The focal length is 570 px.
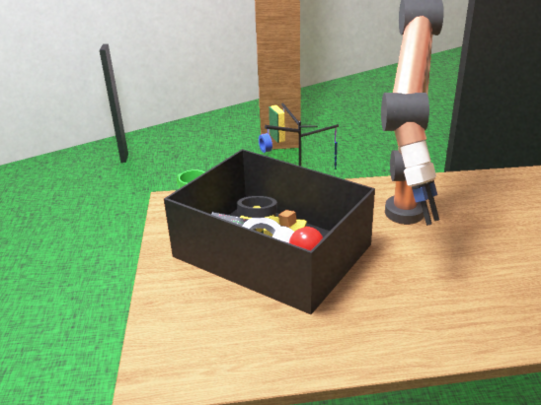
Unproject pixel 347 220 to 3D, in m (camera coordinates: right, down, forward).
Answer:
(0.174, 0.040, 1.268)

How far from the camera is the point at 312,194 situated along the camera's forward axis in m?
1.478

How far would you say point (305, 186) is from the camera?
1.479 metres

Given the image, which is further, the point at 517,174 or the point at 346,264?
the point at 517,174

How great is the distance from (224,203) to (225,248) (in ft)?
0.878

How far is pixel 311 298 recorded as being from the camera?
1218 mm

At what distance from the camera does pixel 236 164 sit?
1.544m

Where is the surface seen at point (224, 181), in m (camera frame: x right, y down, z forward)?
(-0.120, -0.055, 1.523)

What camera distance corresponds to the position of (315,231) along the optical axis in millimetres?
1251

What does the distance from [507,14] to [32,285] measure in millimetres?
2220

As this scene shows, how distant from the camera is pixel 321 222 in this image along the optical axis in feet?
4.939

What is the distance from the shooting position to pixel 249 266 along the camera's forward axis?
1286mm

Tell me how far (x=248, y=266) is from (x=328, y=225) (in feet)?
0.987

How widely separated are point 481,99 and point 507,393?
113.3 centimetres

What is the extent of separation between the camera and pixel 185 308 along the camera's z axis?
1280 mm

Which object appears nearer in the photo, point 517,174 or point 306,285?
point 306,285

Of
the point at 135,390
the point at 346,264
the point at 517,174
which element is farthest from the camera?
the point at 517,174
